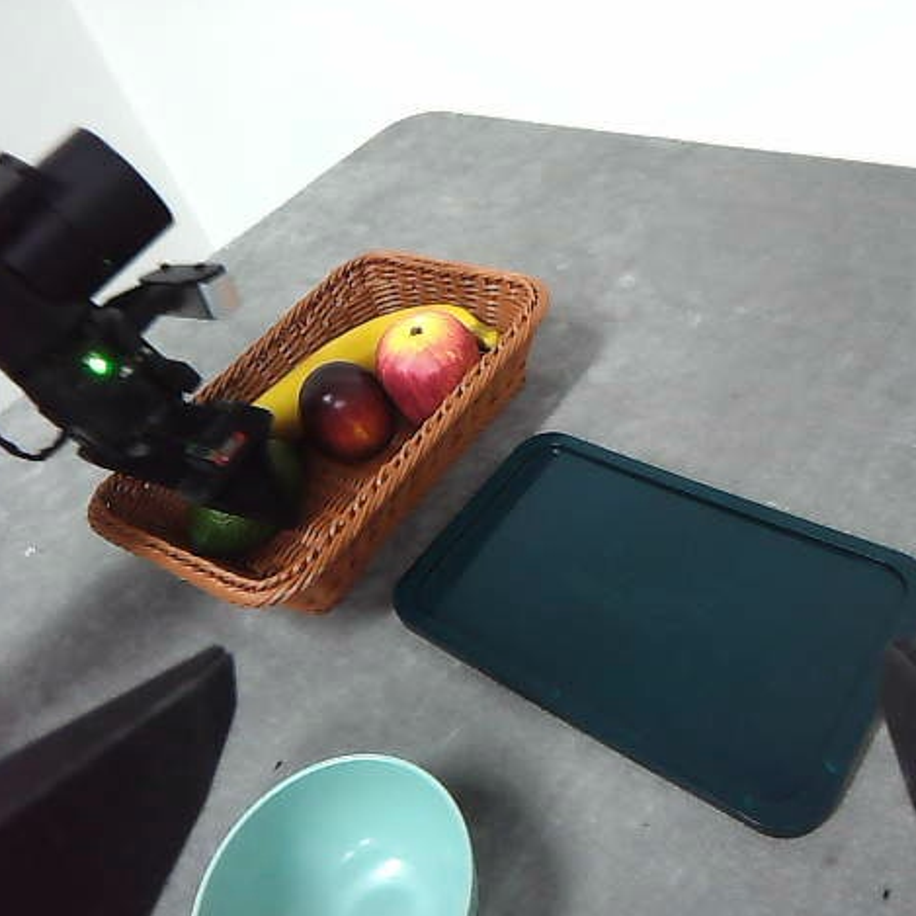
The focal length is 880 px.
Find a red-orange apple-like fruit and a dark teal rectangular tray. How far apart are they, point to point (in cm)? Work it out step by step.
Red-orange apple-like fruit: at (426, 358), depth ≈ 57.8 cm
Dark teal rectangular tray: at (668, 620), depth ≈ 47.6 cm
Difference across the image ≈ 21.2 cm
Depth difference = 57.8 - 47.6 = 10.2 cm
Straight-line distance = √(difference across the image² + depth difference²) = √(21.2² + 10.2²) = 23.5 cm
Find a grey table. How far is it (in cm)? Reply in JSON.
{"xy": [795, 309], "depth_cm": 64.2}
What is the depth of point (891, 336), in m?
0.599
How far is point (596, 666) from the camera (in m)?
0.466
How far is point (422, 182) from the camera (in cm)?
90.9
